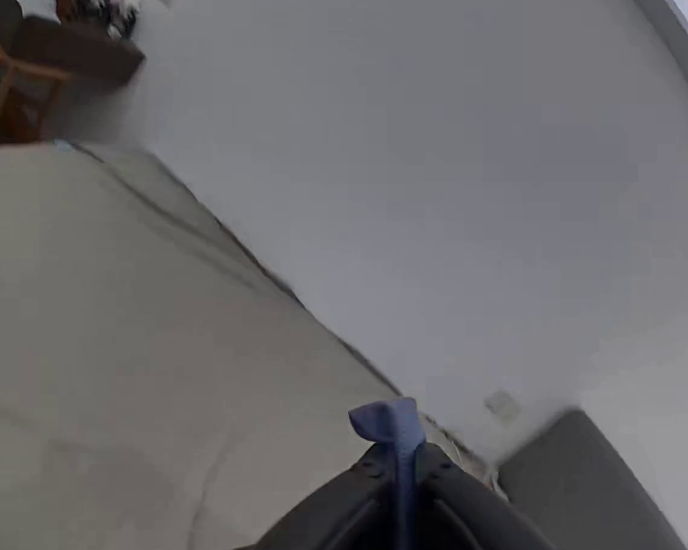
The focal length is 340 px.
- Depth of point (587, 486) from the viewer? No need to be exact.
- 85 centimetres
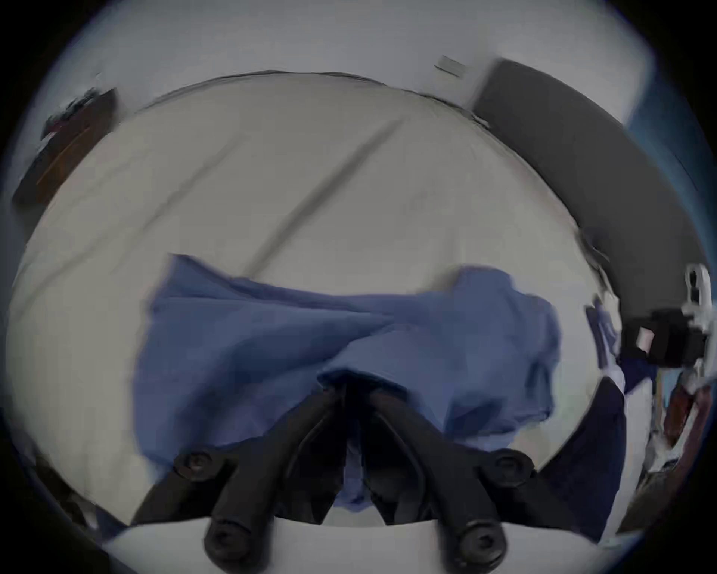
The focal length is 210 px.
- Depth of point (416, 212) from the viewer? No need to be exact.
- 25 centimetres
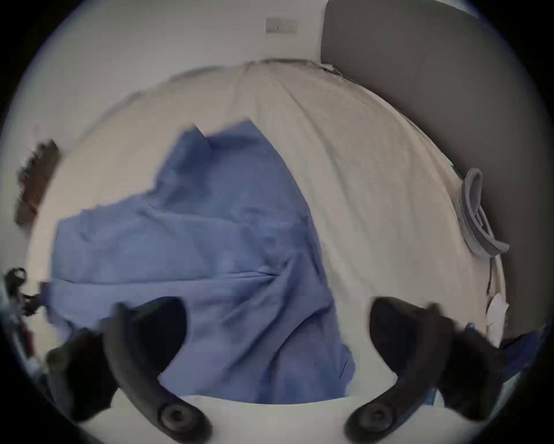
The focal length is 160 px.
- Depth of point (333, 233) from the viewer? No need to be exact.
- 18 centimetres
